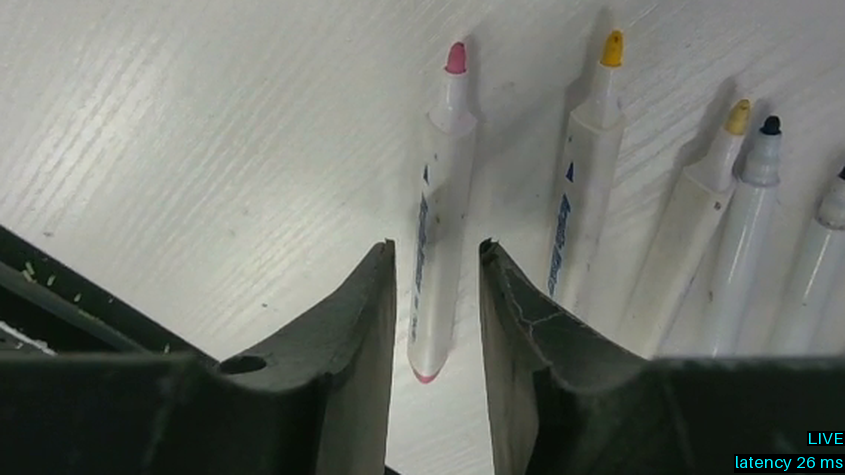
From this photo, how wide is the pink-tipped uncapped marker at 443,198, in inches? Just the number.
0.5

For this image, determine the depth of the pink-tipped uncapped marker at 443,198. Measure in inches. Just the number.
5.7

